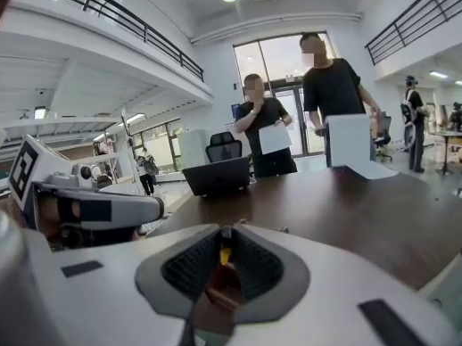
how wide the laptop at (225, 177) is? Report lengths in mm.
283 mm.
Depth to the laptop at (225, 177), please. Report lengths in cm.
61.7 cm.
